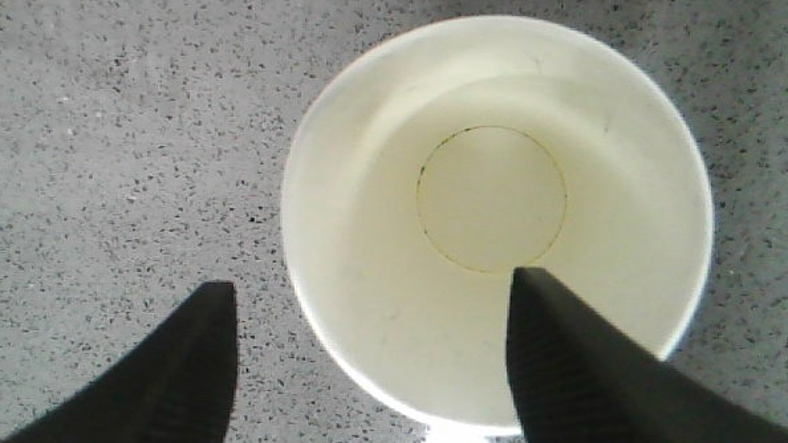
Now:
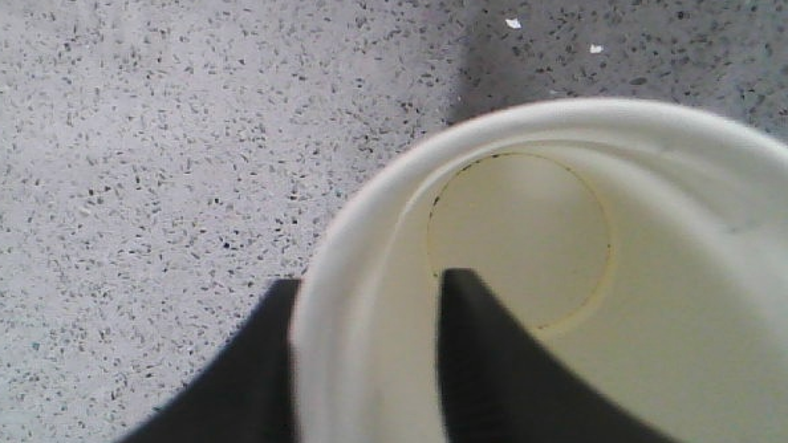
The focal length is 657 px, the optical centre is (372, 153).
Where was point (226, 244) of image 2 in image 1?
[251, 219]
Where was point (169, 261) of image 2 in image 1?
[203, 237]
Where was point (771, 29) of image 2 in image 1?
[687, 15]
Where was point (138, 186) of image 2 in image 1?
[177, 174]
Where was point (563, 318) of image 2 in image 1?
[537, 263]
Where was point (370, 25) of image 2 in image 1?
[366, 30]
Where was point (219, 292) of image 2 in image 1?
[247, 260]
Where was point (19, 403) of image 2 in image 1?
[73, 371]
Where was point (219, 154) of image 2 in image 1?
[245, 143]
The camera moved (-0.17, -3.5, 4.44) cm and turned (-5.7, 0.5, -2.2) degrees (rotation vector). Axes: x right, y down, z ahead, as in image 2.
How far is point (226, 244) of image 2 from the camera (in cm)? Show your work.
In image 1: (251, 219)
Lens distortion: small
Corrected for the turn = (251, 219) rotated by (5.7, -0.5, 2.2) degrees = (244, 149)
Parallax in y = 149 - 244 = -95 px
Pixels from centre = 149 - 153 = -4 px
Depth = (focal length * move down - pixels from centre * move ahead) / parallax = (657 * (-3.5) - (-4) * 4.44) / (-95) = (-2299.5 - (-17.76)) / (-95) = -2281.74 / (-95) = 24.0 cm
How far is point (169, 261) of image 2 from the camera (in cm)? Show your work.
In image 1: (203, 237)
Lens distortion: small
Corrected for the turn = (203, 237) rotated by (5.7, -0.5, 2.2) degrees = (196, 165)
Parallax in y = 165 - 261 = -96 px
Pixels from centre = 165 - 153 = 12 px
Depth = (focal length * move down - pixels from centre * move ahead) / parallax = (657 * (-3.5) - 12 * 4.44) / (-96) = (-2299.5 - 53.28) / (-96) = -2352.78 / (-96) = 24.5 cm
